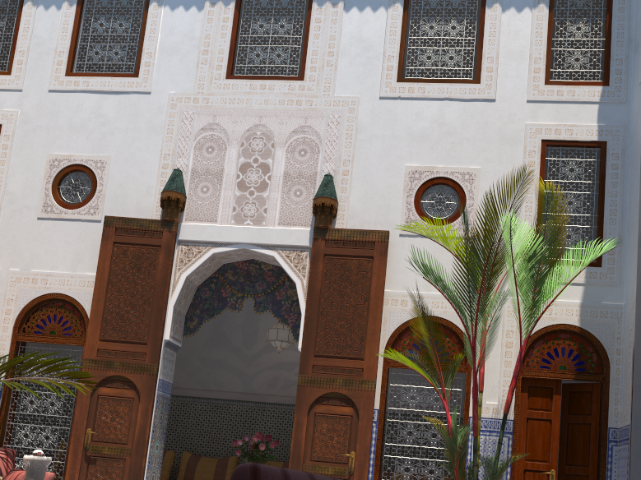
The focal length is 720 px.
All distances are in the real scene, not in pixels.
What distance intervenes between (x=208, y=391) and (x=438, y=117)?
3853 mm

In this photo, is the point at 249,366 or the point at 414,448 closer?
the point at 414,448

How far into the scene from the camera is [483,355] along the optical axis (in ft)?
13.8

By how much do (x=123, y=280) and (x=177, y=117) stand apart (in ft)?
4.65

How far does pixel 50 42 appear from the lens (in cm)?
659

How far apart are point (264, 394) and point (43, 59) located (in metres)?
3.71

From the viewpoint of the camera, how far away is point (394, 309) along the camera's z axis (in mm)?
5311

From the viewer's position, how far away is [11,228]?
6076 mm

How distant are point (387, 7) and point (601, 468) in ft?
12.9

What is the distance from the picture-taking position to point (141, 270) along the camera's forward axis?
5670mm

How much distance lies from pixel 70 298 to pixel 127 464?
1.42 meters

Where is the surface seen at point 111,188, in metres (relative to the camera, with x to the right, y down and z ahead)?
(-1.67, -0.39, 6.04)

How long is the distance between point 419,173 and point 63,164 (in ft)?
9.47

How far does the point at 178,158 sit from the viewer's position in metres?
6.02

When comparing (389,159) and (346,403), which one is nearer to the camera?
(346,403)

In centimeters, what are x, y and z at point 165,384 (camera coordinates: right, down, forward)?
(-121, 111, 556)

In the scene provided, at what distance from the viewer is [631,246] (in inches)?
198

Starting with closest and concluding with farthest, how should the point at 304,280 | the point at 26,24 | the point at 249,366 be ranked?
1. the point at 304,280
2. the point at 26,24
3. the point at 249,366

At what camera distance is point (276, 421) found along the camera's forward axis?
748 centimetres

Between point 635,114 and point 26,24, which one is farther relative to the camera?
point 26,24

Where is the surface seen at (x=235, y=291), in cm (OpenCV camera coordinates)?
(-68, 41, 585)

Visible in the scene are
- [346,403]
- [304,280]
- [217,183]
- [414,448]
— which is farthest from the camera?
[414,448]

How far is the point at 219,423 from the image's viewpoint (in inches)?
298
